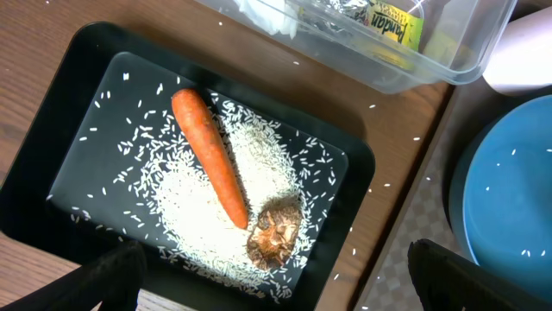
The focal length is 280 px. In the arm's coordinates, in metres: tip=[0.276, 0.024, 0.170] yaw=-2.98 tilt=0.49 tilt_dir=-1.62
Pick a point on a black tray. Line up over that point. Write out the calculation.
Black tray: pixel (64, 159)
Spot straight below the gripper: (256, 194)
Gap right in the picture ≈ -0.177 m
Gap up in the picture ≈ 0.031 m
Picture right, in the arm's axes = (cos(yaw), sin(yaw)) = (cos(-2.98), sin(-2.98)) = (-0.987, -0.161)
Picture up, in the arm's axes = (-sin(yaw), cos(yaw)) = (0.161, -0.987)
Move = gap right × picture right + gap up × picture up = -0.177 × (-0.987, -0.161) + 0.031 × (0.161, -0.987) = (0.180, -0.002) m
New position = tip + move = (0.276, 0.024) + (0.180, -0.002) = (0.456, 0.022) m
Distance to move = √(0.180² + (-0.002)²) = 0.180 m
Lined up already (within 0.02 m)? 0.180 ≥ 0.02, so no
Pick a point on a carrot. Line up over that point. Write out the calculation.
Carrot: pixel (191, 111)
Spot straight below the gripper: (256, 194)
Gap right in the picture ≈ -0.058 m
Gap up in the picture ≈ 0.073 m
Picture right, in the arm's axes = (cos(yaw), sin(yaw)) = (cos(-2.98), sin(-2.98)) = (-0.987, -0.161)
Picture up, in the arm's axes = (-sin(yaw), cos(yaw)) = (0.161, -0.987)
Move = gap right × picture right + gap up × picture up = -0.058 × (-0.987, -0.161) + 0.073 × (0.161, -0.987) = (0.069, -0.063) m
New position = tip + move = (0.276, 0.024) + (0.069, -0.063) = (0.345, -0.039) m
Distance to move = √(0.069² + (-0.063)²) = 0.093 m
Lined up already (within 0.02 m)? 0.093 ≥ 0.02, so no
